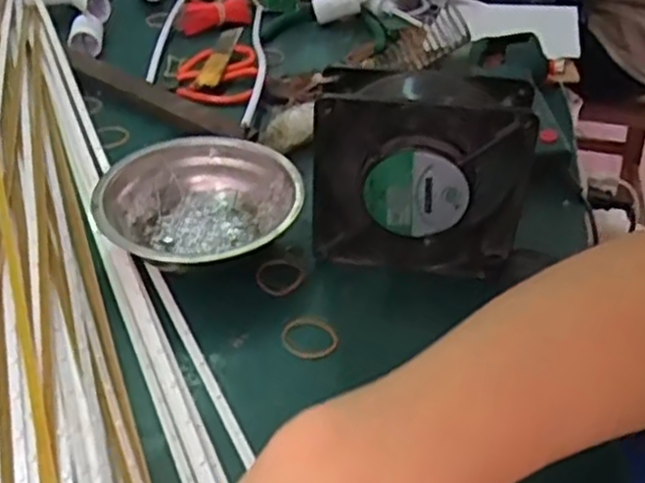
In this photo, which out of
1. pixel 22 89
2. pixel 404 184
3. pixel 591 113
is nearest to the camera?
pixel 404 184

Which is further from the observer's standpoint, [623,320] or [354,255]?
[354,255]

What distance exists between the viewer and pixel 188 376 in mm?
410

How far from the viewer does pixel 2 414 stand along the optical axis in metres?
0.380

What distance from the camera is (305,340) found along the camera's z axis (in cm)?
43.6

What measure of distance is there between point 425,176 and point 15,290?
0.815ft

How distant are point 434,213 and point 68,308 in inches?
8.62

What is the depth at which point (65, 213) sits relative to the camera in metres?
0.503

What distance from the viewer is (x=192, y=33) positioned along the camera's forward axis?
0.743 m

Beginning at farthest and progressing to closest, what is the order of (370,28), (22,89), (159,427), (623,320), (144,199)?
(370,28) → (22,89) → (144,199) → (159,427) → (623,320)

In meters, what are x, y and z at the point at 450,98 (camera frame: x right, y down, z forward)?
(0.068, -0.076, 0.408)

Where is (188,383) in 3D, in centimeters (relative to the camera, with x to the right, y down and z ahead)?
(-7.2, 7.6, 40.6)

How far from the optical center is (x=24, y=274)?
0.457 meters

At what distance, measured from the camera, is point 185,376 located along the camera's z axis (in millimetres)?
409

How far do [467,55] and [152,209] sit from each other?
0.939 ft

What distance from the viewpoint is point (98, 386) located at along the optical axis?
39.4 cm

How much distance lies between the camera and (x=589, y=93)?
1.204 meters

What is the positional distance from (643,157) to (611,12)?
512mm

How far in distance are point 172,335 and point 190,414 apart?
0.196ft

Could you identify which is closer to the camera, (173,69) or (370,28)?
(173,69)

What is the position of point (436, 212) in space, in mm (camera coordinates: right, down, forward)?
(66, -17, 446)

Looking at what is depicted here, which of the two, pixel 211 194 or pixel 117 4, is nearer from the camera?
pixel 211 194

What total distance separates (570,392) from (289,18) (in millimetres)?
554
